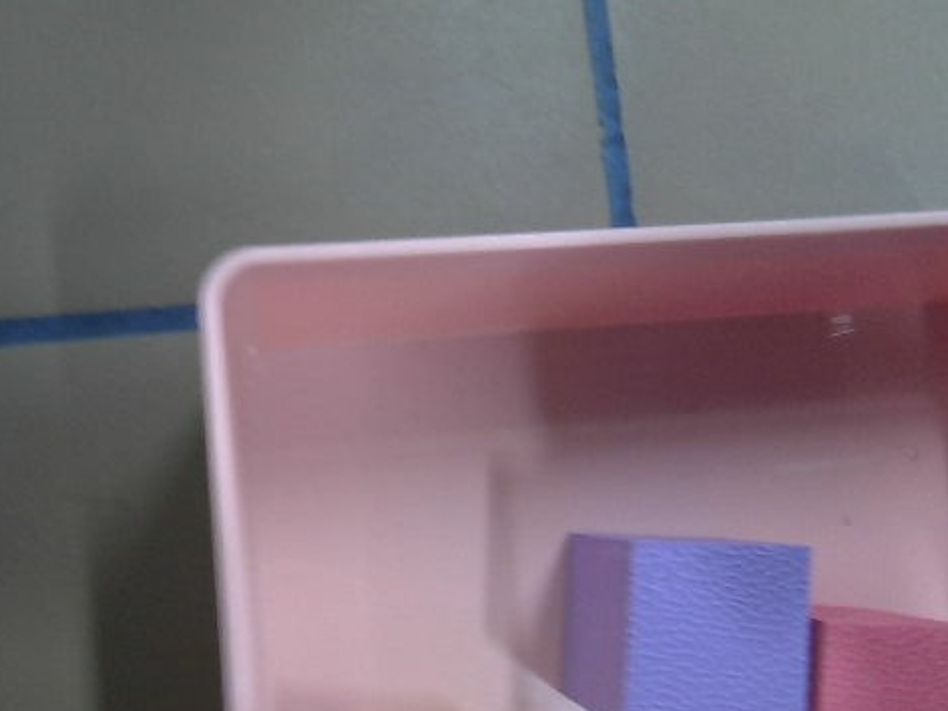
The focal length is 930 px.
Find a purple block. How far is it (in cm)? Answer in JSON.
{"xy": [685, 631], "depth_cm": 29.8}
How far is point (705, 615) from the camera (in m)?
0.299
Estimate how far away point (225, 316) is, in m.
0.262
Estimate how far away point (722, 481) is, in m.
0.367
